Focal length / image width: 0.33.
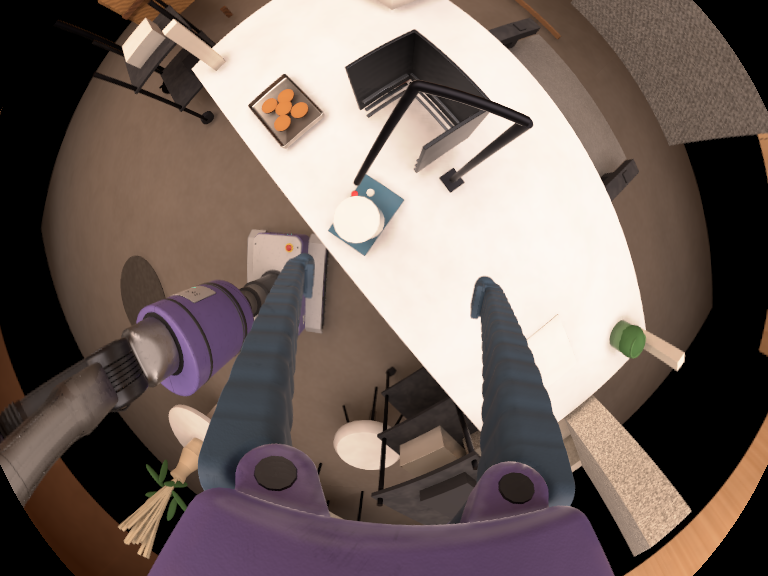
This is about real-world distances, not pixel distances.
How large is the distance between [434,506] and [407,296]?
0.748 metres

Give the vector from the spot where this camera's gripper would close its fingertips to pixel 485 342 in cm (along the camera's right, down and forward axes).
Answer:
(6.3, 4.6, -12.8)

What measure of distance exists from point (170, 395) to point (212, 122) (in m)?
2.696

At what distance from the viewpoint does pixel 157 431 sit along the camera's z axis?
217.1 cm

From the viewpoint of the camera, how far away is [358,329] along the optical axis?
5.218 feet

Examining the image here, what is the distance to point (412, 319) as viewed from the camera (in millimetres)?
706

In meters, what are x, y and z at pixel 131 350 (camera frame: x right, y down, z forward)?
(-0.605, 0.150, 0.382)

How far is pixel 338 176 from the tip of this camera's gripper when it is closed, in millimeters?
450

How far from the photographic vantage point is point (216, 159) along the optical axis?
53.27 inches

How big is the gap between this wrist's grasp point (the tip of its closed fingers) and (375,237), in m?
0.366

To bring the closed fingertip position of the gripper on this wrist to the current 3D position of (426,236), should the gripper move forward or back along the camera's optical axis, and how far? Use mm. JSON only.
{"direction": "forward", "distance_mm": 347}

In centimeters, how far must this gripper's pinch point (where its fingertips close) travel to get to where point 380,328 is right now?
130.5

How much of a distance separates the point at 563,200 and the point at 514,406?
778 millimetres

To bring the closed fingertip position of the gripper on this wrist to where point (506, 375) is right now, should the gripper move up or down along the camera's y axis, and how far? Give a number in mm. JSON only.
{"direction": "down", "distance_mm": 44}

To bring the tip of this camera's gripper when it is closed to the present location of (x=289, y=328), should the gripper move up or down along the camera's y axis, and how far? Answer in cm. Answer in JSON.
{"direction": "down", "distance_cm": 2.6}

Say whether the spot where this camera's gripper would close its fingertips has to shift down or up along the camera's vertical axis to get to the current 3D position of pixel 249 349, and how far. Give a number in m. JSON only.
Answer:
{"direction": "down", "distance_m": 0.031}

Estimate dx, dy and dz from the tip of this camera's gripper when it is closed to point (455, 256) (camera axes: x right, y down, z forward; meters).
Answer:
(0.179, -0.078, 0.356)

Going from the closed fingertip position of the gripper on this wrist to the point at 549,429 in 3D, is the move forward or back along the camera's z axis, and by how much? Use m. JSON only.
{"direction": "back", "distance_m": 0.241}

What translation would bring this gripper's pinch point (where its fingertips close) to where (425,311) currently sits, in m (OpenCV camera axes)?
(0.103, 0.071, 0.396)

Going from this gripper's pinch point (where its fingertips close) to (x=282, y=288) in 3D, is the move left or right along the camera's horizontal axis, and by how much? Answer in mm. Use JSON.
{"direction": "left", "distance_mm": 85}
